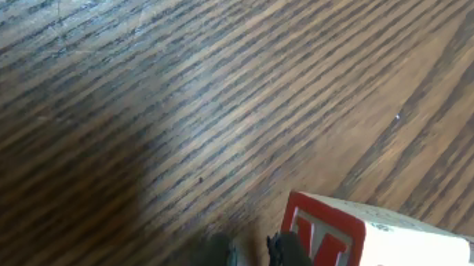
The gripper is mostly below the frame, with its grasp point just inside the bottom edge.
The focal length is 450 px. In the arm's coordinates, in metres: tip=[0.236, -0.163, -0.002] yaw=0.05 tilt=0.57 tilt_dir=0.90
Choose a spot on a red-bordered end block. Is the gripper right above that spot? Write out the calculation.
Red-bordered end block: pixel (327, 250)
Where the gripper would land: (222, 237)
Offset right in the picture: about 0.014 m
Offset up in the picture: about 0.002 m
Picture right, in the arm's axes = (cos(yaw), sin(yaw)) = (cos(0.05), sin(0.05)) = (0.999, 0.050)
Picture up, in the arm's axes = (-sin(yaw), cos(yaw)) = (-0.050, 0.999)
Move = offset right * picture right + offset up * picture up = 0.014 * (0.999, 0.050) + 0.002 * (-0.050, 0.999) = (0.014, 0.003) m
New position = tip + move = (0.236, -0.163) + (0.014, 0.003) = (0.250, -0.160) m
Length of the move = sqrt(0.014^2 + 0.003^2) = 0.014 m
Lined up (within 0.02 m)? 0.014 < 0.02, so yes
